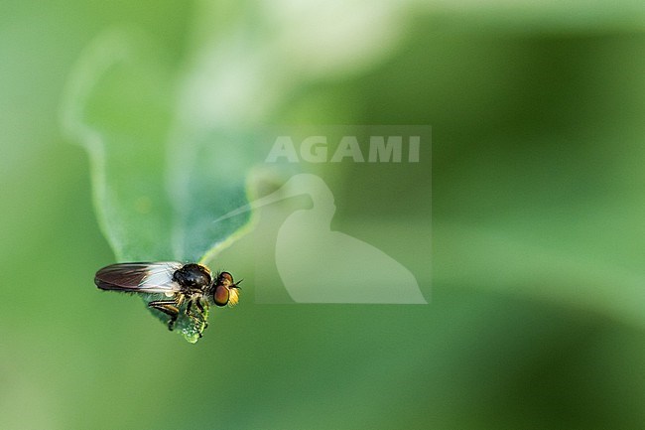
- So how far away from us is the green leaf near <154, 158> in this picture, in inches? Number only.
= 2.2
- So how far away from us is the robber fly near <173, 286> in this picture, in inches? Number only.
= 2.3
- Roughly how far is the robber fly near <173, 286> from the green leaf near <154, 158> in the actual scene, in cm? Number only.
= 0.7
